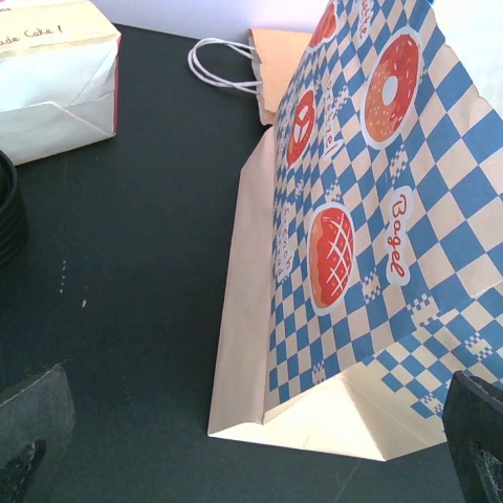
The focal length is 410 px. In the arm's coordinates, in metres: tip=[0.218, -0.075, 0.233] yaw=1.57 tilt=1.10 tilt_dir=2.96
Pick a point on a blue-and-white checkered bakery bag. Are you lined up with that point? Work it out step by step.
Blue-and-white checkered bakery bag: at (431, 241)
Where the gripper would land if lowered vertically: (146, 489)
Gap right in the picture ≈ 0.059 m
Gap up in the picture ≈ 0.056 m
Picture right, in the arm's axes = (cos(yaw), sin(yaw)) = (cos(1.57), sin(1.57)) = (0.001, 1.000)
Picture up, in the arm's axes = (-sin(yaw), cos(yaw)) = (-1.000, 0.001)
Move = gap right * picture right + gap up * picture up = 0.059 * (0.001, 1.000) + 0.056 * (-1.000, 0.001) = (-0.056, 0.059) m
New position = tip + move = (0.218, -0.075) + (-0.056, 0.059) = (0.162, -0.016) m
Length of the move = sqrt((-0.056)^2 + 0.059^2) = 0.081 m
Lined up (within 0.02 m)? 0.081 >= 0.02, so no
